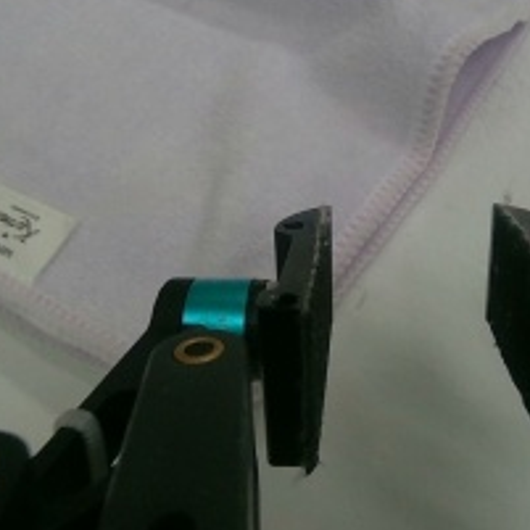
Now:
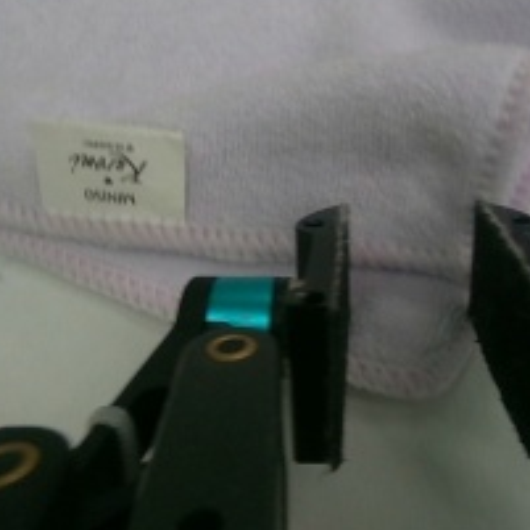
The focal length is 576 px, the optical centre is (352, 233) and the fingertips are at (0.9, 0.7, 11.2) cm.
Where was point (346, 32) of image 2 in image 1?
[244, 90]
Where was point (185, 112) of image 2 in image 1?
[101, 158]
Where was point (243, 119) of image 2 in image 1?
[150, 166]
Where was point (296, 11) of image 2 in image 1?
[207, 73]
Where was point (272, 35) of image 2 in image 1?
[184, 93]
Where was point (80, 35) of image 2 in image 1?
[28, 93]
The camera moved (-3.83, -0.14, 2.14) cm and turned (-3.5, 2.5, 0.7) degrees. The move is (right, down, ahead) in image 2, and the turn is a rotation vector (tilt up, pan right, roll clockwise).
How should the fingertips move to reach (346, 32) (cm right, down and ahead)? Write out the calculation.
Match in image 1: (244, 90)
Lens distortion: small
Corrected for the turn = (244, 90) rotated by (3.5, -2.5, -0.7) degrees = (214, 52)
Shift in x = 214 - 346 = -132 px
Pixels from centre = 214 - 352 = -138 px
Depth = (focal length · move right - pixels from centre · move ahead) / shift = (576 · (-3.83) - (-138) · 2.14) / (-132) = (-2206.08 - (-295.32)) / (-132) = -1910.76 / (-132) = 14.5 cm
Right of the camera = (x - centre x) · depth / focal length = (346 - 352) · 14.5 / 576 = -0.2 cm
Down from the camera = (y - centre y) · depth / focal length = (32 - 233) · 14.5 / 576 = -5.1 cm
From the fingertips = (right, down, depth) - fingertips = (-0.2, -5.1, 14.5) - (0.9, 0.7, 11.2) = (-1.1, -5.8, 3.3) cm
Would closing now pinch that exact spot? no
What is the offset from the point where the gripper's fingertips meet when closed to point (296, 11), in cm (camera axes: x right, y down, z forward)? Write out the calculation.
Match in image 1: (207, 73)
Lens distortion: small
Corrected for the turn = (207, 73) rotated by (3.5, -2.5, -0.7) degrees = (175, 34)
Shift in x = 175 - 296 = -121 px
Pixels from centre = 175 - 352 = -177 px
Depth = (focal length · move right - pixels from centre · move ahead) / shift = (576 · (-3.83) - (-177) · 2.14) / (-121) = (-2206.08 - (-378.78)) / (-121) = -1827.3 / (-121) = 15.1 cm
Right of the camera = (x - centre x) · depth / focal length = (296 - 352) · 15.1 / 576 = -1.5 cm
Down from the camera = (y - centre y) · depth / focal length = (11 - 233) · 15.1 / 576 = -5.8 cm
From the fingertips = (right, down, depth) - fingertips = (-1.5, -5.8, 15.1) - (0.9, 0.7, 11.2) = (-2.4, -6.5, 3.9) cm
Would closing now pinch that exact spot? no
